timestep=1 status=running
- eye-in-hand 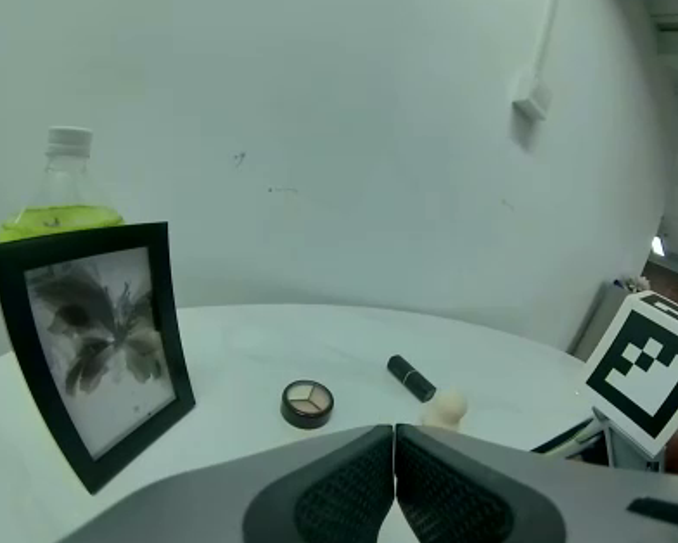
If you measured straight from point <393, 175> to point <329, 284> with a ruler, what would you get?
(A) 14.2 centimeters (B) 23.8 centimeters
B

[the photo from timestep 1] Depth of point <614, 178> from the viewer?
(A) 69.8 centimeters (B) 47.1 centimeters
A

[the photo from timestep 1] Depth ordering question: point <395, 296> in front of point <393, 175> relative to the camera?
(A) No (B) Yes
A

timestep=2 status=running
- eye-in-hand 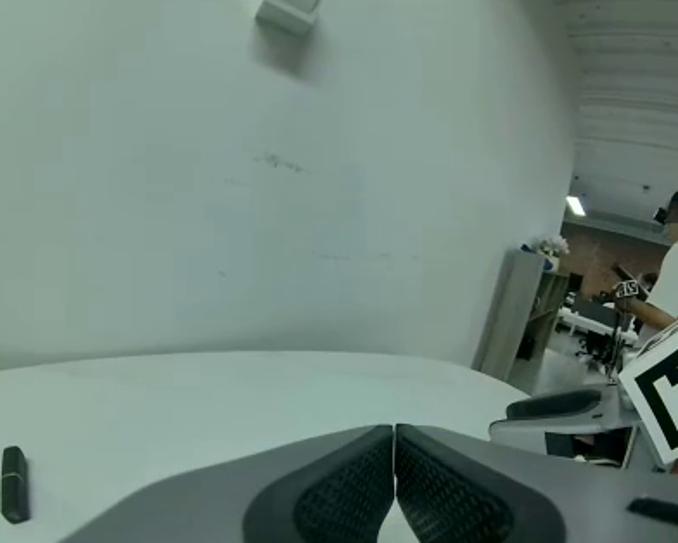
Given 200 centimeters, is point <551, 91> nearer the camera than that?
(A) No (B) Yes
B

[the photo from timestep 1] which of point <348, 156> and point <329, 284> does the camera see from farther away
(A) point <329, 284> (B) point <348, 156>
A

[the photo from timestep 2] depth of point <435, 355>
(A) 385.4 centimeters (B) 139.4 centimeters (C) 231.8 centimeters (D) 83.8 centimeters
D

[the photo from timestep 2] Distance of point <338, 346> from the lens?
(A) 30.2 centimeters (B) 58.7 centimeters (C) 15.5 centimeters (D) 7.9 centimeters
B

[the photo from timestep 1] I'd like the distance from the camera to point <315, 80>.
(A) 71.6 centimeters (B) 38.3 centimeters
B

